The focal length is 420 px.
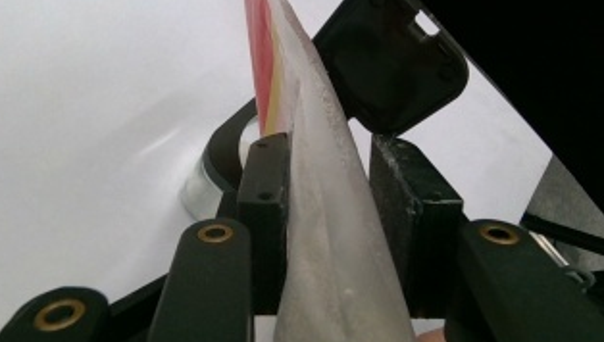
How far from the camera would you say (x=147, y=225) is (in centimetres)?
26.3

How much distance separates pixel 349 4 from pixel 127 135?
168 millimetres

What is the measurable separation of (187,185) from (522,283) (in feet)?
0.74

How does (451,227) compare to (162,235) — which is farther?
(162,235)

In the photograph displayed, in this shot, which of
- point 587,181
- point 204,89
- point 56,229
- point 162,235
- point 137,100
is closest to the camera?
point 56,229

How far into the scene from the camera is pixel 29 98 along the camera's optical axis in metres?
0.26

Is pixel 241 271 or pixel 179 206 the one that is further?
pixel 179 206

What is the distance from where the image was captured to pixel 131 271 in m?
0.25

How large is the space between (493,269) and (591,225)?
170.7cm

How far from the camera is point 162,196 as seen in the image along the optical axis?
27.3 centimetres

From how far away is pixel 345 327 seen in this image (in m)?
0.07

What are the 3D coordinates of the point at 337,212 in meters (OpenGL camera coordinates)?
(0.007, -0.008, -0.086)

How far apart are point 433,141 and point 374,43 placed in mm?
213

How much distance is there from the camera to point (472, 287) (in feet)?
0.24

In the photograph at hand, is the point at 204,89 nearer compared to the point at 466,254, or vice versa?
the point at 466,254

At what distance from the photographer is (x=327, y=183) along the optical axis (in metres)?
0.09

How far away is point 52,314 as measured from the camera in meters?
0.06

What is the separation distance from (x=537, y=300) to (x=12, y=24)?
12.86 inches

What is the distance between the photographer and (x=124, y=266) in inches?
9.83

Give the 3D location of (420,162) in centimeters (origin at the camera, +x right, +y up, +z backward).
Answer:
(2.7, 0.2, -9.6)

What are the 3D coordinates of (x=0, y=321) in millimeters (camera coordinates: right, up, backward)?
(-159, -80, -215)

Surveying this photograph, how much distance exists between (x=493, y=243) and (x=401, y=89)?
153 mm

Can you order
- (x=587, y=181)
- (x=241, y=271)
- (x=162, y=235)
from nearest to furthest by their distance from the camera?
(x=241, y=271), (x=162, y=235), (x=587, y=181)
